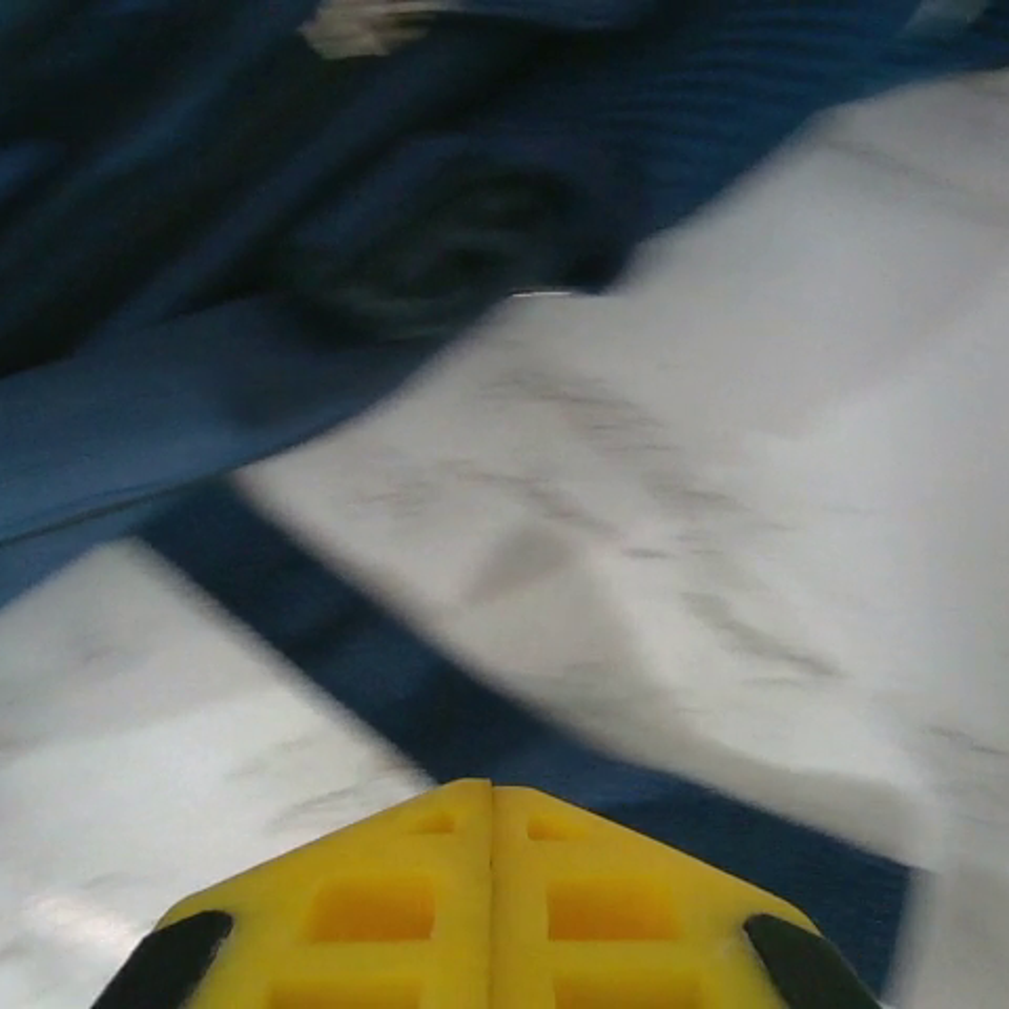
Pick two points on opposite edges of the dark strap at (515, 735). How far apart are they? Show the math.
Actual size ~ 16.6 cm
Edge pixels: (145, 528), (895, 948)
Size in pixels = sqrt((895 - 145)**2 + (948 - 528)**2) = 860 px
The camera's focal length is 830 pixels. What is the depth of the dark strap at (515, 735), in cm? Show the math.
Depth = focal length * actual size / size in pixels = 830 * 16.6 / 860 = 16.0 cm
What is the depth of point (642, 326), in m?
0.172
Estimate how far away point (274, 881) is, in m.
0.069
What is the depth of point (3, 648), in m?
0.175
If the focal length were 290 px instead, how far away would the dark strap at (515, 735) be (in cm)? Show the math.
Depth = focal length * actual size / size in pixels = 290 * 16.6 / 860 = 5.6 cm
